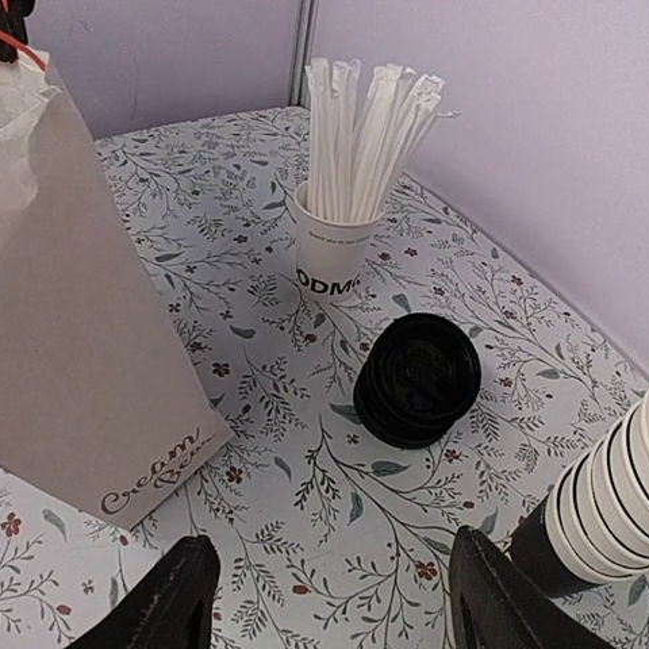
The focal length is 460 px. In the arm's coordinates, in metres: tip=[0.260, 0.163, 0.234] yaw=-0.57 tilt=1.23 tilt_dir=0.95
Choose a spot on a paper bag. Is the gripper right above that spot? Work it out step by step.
Paper bag: pixel (34, 344)
Spot straight below the gripper: (281, 642)
Offset right in the picture ≈ -0.109 m
Offset up in the picture ≈ 0.074 m
Picture right, in the arm's axes = (cos(yaw), sin(yaw)) = (cos(-0.57), sin(-0.57)) = (0.842, -0.540)
Picture up, in the arm's axes = (-sin(yaw), cos(yaw)) = (0.540, 0.842)
Move = offset right × picture right + offset up × picture up = -0.109 × (0.842, -0.540) + 0.074 × (0.540, 0.842) = (-0.052, 0.121) m
New position = tip + move = (0.260, 0.163) + (-0.052, 0.121) = (0.208, 0.284) m
Distance to move = √((-0.052)² + 0.121²) = 0.132 m
Lined up (within 0.02 m)? 0.132 ≥ 0.02, so no
